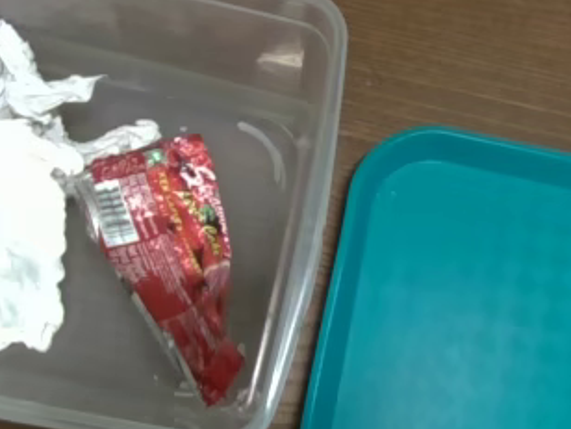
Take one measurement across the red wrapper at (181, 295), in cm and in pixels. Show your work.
Actual size ≈ 13.2 cm
Edge pixels: (139, 151), (214, 404)
Apparent size = √((214 - 139)² + (404 - 151)²) = 264 px
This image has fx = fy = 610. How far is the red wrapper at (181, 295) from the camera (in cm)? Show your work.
Distance = focal length × actual size / apparent size = 610 × 13.2 / 264 = 30.5 cm
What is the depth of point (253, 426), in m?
0.22
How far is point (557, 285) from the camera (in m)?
0.34
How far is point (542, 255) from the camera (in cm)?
33.8
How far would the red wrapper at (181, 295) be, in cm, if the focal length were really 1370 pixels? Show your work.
Distance = focal length × actual size / apparent size = 1370 × 13.2 / 264 = 68.5 cm
